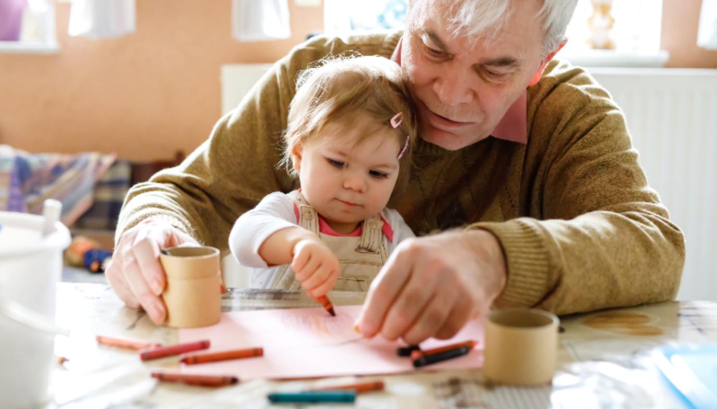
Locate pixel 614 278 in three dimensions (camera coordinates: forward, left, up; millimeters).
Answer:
(893, -349, -101)

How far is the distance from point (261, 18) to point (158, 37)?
2.22ft

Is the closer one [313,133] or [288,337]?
[288,337]

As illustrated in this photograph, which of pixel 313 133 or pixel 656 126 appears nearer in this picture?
pixel 313 133

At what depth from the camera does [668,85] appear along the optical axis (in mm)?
2379

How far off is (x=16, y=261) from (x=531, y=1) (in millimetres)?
892

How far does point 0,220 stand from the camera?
706mm

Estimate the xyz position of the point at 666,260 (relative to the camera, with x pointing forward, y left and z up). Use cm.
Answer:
(97, -46, -8)

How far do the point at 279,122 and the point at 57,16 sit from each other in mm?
2077

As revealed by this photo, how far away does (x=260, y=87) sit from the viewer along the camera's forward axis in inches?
58.1

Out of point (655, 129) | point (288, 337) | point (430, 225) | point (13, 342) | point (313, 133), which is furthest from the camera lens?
point (655, 129)

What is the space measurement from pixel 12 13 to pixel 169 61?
840 mm

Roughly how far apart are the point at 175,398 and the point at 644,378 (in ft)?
1.63

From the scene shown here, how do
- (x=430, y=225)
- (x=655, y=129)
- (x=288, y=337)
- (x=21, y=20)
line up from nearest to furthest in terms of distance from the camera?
(x=288, y=337)
(x=430, y=225)
(x=655, y=129)
(x=21, y=20)

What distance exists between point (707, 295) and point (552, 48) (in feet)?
5.71

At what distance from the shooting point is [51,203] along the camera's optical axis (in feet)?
2.23

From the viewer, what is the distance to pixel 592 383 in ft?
2.29

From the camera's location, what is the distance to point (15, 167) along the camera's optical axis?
111 inches

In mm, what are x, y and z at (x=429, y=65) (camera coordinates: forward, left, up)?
(1190, -130, 254)

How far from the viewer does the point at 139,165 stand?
2969 millimetres

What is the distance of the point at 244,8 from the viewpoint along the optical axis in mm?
2514

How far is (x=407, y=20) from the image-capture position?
4.10 ft

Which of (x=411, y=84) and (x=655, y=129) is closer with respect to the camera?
(x=411, y=84)
